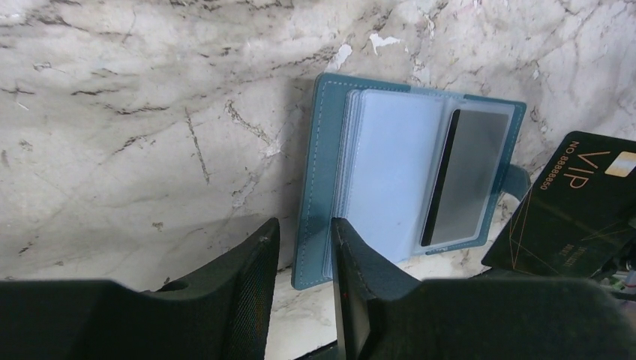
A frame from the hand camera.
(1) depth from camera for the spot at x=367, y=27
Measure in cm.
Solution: approximately 15.0 cm
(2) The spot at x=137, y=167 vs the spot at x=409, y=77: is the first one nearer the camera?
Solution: yes
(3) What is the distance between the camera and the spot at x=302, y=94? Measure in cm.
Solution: approximately 14.6 cm
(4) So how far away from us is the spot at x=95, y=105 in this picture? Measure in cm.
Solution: approximately 11.3 cm
